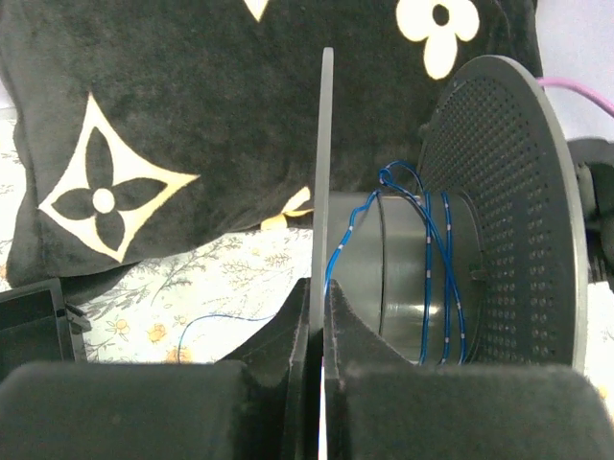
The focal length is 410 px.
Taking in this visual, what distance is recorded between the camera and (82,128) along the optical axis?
0.35 meters

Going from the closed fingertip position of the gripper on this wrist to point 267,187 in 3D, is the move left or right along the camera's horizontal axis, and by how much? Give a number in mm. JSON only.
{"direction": "left", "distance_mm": 44}

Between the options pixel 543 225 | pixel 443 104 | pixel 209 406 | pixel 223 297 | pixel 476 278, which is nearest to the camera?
pixel 209 406

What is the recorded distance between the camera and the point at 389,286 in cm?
15.6

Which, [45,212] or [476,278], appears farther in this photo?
[45,212]

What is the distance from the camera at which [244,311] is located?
1.589 ft

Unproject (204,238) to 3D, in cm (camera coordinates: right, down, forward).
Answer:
(-10.8, 0.9, 44.5)

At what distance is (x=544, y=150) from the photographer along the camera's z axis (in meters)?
0.11

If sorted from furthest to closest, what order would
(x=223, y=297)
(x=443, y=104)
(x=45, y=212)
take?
(x=223, y=297), (x=45, y=212), (x=443, y=104)

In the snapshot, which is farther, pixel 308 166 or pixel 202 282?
pixel 202 282

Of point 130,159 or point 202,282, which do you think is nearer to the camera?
point 130,159

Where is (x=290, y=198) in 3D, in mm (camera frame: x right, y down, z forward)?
(-17, -33, 439)

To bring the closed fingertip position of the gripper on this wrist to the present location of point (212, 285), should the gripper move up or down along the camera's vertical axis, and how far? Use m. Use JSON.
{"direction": "down", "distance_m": 0.045}

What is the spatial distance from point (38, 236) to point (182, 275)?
0.15 m

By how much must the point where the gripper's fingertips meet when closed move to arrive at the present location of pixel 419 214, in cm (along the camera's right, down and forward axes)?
(4.2, -2.7, 1.8)

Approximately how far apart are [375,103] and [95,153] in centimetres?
25.8

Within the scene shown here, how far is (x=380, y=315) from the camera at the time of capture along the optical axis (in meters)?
0.16

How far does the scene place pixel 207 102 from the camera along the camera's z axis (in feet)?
1.17

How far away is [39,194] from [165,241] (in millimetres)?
121

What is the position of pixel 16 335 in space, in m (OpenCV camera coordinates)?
(-0.298, 0.109, 0.432)

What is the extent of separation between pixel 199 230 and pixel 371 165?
19.5 centimetres

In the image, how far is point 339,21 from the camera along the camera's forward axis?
1.219 ft

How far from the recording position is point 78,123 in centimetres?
35.0

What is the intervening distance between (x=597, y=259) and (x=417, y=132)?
210mm

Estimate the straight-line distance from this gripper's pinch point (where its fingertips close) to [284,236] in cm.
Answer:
38.4

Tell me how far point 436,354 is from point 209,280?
371 mm

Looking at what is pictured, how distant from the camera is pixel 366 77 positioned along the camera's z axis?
1.276 ft
